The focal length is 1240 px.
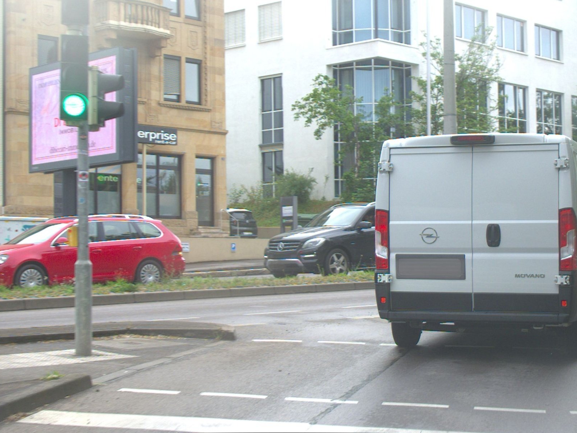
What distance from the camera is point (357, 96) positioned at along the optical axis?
176ft

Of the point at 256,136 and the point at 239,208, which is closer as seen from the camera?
the point at 239,208

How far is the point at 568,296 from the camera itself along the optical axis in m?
11.4

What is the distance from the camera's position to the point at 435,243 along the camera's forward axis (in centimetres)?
1184

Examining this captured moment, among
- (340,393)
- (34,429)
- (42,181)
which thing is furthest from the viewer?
(42,181)

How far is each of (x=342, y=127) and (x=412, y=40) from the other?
4.95 m

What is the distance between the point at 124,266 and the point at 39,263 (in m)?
1.80

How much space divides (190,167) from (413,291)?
35375 mm

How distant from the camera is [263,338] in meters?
13.4

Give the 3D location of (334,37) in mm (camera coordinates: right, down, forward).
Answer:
(2084, -8125, 56559)

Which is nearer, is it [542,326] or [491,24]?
[542,326]

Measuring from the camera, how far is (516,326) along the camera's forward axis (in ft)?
37.6

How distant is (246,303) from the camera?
19.1m

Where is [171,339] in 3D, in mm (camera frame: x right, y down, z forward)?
(-1247, 1301, 13134)

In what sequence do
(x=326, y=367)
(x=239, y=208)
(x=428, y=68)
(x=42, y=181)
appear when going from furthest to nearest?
1. (x=428, y=68)
2. (x=239, y=208)
3. (x=42, y=181)
4. (x=326, y=367)

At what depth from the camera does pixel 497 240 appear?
11659mm

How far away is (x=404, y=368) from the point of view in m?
11.6

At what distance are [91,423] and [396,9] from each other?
164 ft

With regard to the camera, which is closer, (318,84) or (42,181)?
(42,181)

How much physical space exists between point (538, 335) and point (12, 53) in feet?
105

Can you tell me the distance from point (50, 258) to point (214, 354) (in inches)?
429

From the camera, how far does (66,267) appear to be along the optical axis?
73.7 feet

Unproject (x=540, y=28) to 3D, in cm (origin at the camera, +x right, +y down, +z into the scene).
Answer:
(1295, -961, 6363)
